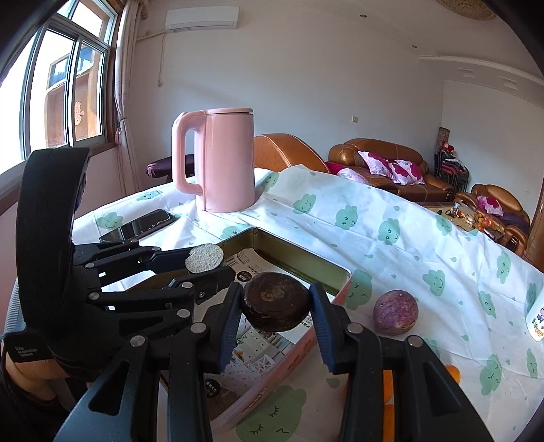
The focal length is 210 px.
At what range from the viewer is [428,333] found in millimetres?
178

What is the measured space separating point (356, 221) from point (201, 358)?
1.280ft

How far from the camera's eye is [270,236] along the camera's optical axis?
0.904 feet

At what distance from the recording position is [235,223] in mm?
375

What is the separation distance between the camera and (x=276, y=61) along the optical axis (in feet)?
5.97

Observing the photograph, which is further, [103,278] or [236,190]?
[236,190]

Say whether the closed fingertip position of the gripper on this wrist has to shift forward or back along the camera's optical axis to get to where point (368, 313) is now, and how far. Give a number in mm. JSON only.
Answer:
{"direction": "forward", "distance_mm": 84}

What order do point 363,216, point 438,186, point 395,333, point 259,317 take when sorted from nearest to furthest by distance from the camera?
point 259,317 < point 395,333 < point 363,216 < point 438,186

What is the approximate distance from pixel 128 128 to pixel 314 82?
2.19 m

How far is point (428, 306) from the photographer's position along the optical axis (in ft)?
0.70

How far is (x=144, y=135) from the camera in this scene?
5.819 feet

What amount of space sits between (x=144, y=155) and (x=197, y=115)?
84.03 inches

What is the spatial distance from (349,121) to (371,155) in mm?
636

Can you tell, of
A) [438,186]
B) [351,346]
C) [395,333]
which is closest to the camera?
[351,346]

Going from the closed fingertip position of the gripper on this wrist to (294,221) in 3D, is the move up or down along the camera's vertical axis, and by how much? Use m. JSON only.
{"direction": "up", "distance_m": 0.061}

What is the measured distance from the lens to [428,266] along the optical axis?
0.949ft

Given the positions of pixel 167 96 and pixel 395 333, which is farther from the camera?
pixel 167 96

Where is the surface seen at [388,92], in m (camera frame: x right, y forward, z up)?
(1.789, 2.352, 2.226)

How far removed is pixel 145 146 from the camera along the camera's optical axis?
1.83 m

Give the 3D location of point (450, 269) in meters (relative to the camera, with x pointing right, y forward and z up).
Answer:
(0.308, 0.265, -0.061)

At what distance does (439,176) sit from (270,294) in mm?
4367

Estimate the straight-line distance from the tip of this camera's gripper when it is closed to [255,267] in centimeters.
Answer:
15.1

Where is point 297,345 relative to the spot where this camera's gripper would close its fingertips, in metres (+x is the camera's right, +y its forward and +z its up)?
(0.016, 0.006, -0.044)

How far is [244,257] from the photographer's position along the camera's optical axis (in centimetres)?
28.8

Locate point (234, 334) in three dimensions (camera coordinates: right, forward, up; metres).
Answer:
(-0.019, 0.089, -0.047)

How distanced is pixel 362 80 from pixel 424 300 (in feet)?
10.46
